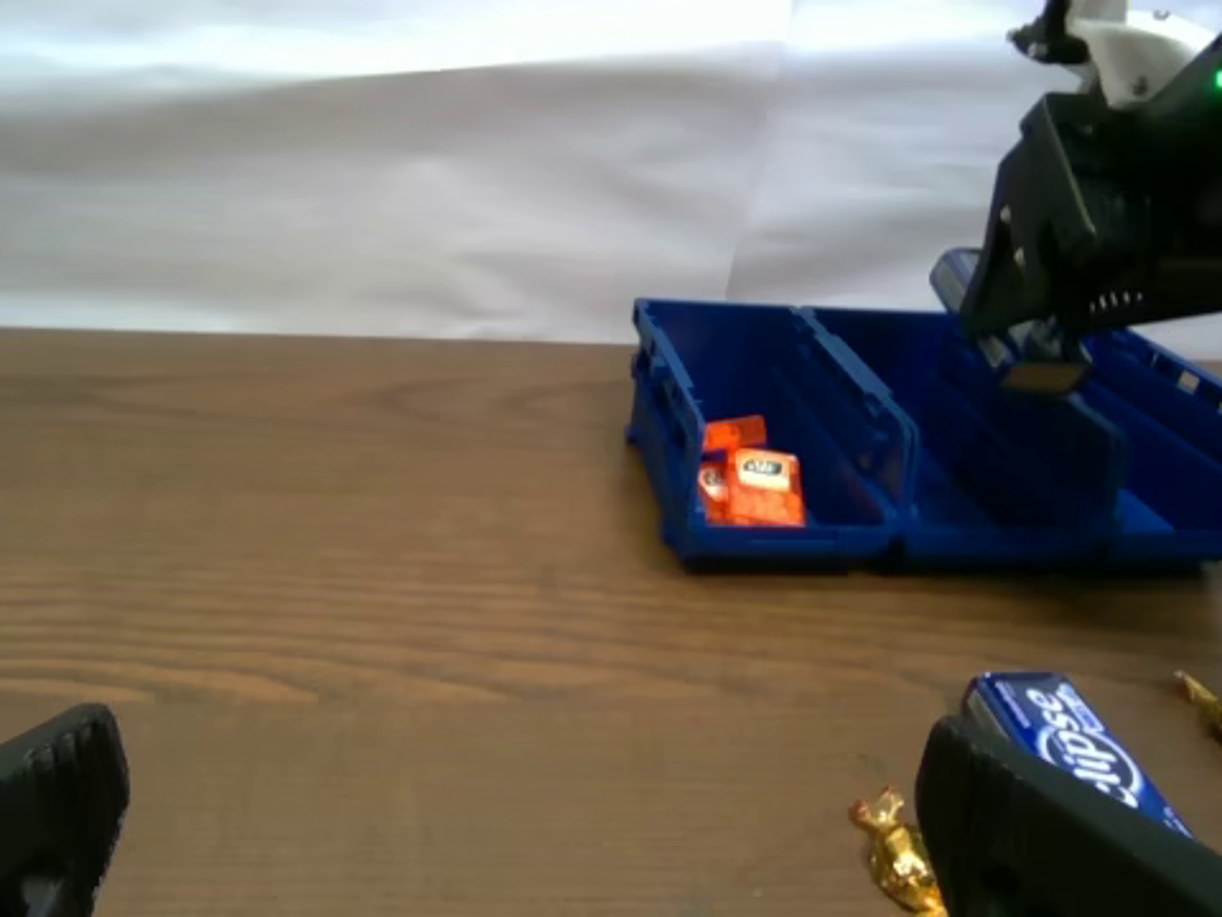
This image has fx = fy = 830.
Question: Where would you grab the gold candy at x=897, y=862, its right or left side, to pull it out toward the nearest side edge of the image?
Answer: Right.

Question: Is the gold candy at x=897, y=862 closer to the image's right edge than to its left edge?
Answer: Yes.

